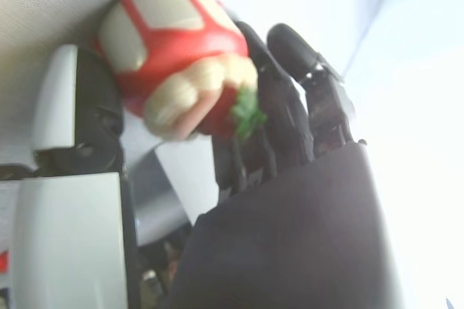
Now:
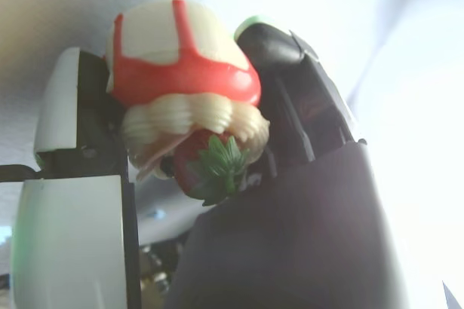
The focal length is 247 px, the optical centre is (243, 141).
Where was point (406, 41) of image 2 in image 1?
[404, 39]
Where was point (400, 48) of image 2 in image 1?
[398, 47]
